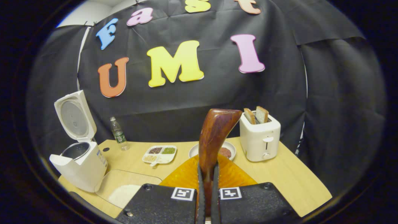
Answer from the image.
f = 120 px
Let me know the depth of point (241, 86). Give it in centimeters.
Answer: About 70.7 cm
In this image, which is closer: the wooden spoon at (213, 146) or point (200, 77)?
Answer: The wooden spoon at (213, 146)
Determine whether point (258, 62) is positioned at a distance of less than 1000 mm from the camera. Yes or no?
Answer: Yes
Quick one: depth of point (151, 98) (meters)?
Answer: About 0.763 m
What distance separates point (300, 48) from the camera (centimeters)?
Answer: About 51.9 cm
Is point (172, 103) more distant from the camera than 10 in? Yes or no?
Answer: Yes
